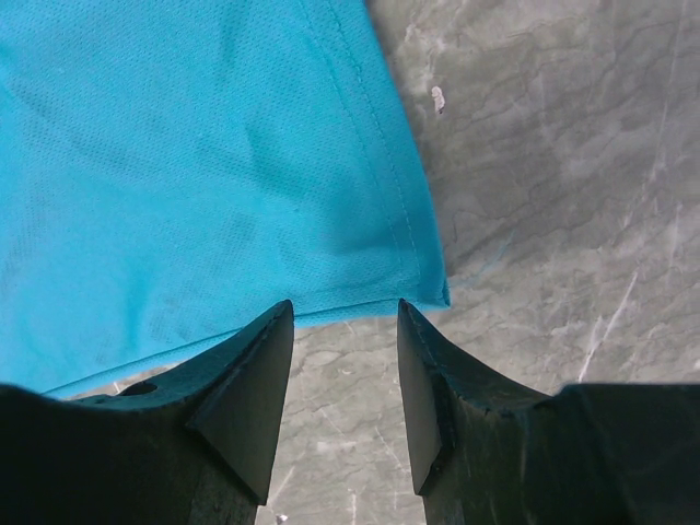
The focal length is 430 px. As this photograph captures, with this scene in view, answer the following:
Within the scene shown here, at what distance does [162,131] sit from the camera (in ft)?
0.503

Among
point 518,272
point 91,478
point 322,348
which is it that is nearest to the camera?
point 91,478

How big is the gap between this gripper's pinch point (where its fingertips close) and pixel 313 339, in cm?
5.1

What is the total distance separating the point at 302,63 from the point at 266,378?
97 mm

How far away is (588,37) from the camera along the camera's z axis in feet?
0.413

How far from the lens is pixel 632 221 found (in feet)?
0.496

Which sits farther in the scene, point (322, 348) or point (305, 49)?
point (322, 348)

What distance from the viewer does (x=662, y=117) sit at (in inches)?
5.27

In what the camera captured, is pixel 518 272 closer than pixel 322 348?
Yes

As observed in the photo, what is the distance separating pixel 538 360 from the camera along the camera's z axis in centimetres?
18.6

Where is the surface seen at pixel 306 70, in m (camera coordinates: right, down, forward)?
(-0.017, -0.061, 0.138)

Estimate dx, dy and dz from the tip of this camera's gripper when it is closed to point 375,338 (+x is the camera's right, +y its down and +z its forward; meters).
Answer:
(0.013, 0.016, 0.041)

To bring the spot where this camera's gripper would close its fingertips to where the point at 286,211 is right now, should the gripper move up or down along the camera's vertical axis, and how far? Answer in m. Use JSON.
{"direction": "up", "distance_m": 0.037}

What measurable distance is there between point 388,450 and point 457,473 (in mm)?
183

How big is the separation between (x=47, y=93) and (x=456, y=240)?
6.17 inches

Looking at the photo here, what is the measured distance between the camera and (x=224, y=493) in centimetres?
7.9

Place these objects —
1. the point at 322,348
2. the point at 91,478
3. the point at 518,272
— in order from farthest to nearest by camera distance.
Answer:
the point at 322,348, the point at 518,272, the point at 91,478

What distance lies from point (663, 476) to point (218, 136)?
152mm

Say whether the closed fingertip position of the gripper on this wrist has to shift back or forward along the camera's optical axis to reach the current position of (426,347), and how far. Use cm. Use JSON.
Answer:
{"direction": "back", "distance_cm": 4.9}

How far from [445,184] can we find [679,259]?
9.1 centimetres

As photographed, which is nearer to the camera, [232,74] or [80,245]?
[232,74]

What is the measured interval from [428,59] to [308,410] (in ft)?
0.557

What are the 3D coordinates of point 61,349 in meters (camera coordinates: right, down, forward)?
(-0.151, 0.045, 0.216)

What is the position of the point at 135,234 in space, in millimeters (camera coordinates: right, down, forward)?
(-93, -11, 177)

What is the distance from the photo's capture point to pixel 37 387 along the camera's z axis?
233 mm

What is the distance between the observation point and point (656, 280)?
6.34 inches

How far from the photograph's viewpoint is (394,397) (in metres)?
0.207
